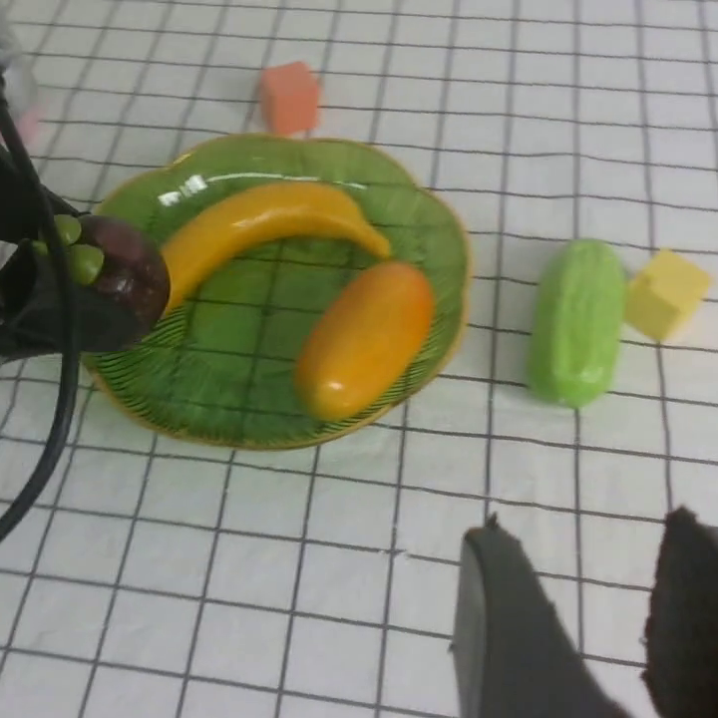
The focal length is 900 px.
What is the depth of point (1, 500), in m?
0.529
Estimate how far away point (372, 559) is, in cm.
49.0
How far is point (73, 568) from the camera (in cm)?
50.1
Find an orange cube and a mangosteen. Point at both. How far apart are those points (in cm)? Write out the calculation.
Orange cube: pixel (290, 97), depth ≈ 66.0 cm
Mangosteen: pixel (125, 280), depth ≈ 41.3 cm
Gap across the image ≈ 18.4 cm
Depth gap = 66.0 - 41.3 = 24.7 cm
Distance = √(gap across the image² + depth gap²) = √(18.4² + 24.7²) = 30.8 cm
